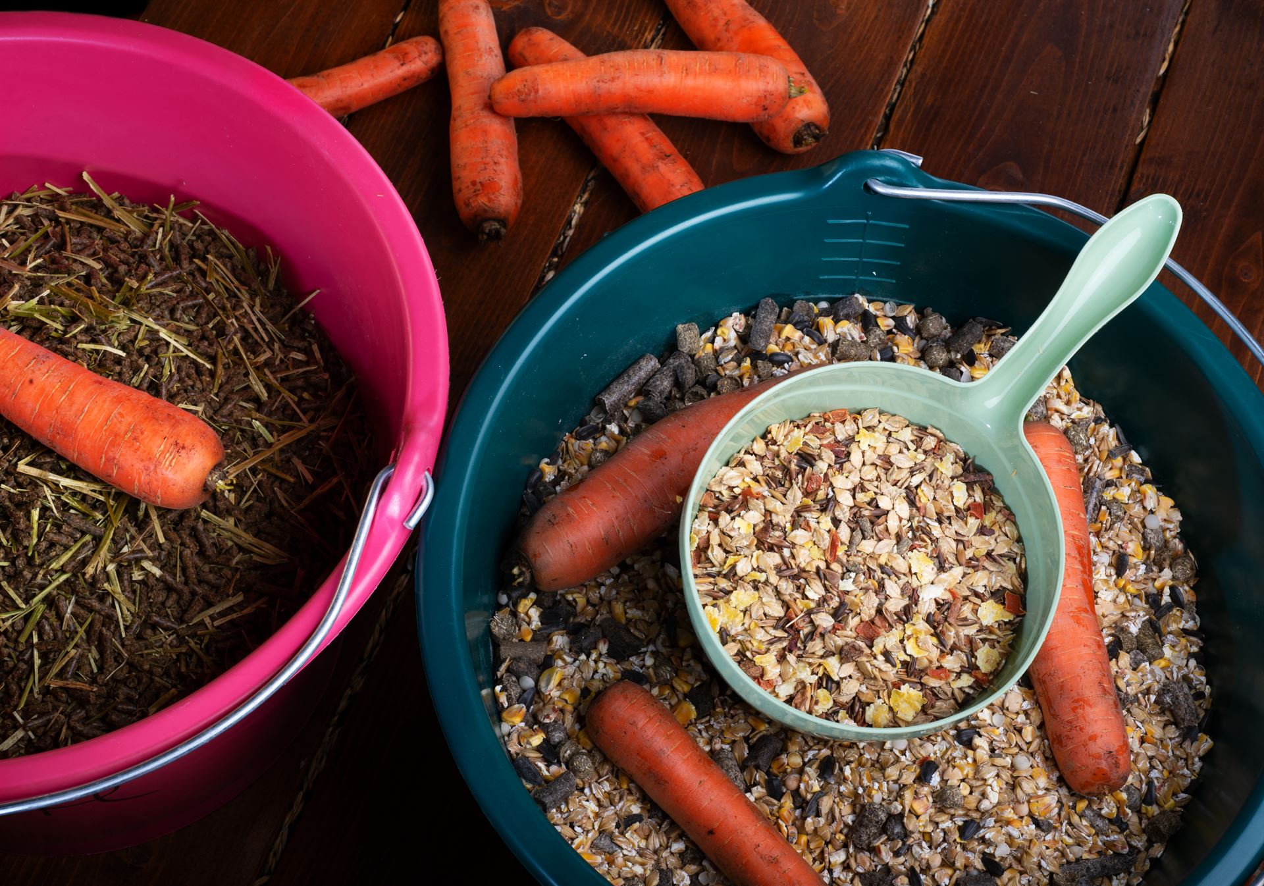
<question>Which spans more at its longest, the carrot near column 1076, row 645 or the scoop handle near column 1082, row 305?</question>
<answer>the carrot</answer>
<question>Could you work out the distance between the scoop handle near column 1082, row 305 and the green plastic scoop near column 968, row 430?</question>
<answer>approximately 6.7cm</answer>
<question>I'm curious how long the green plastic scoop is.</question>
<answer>approximately 24.3cm</answer>
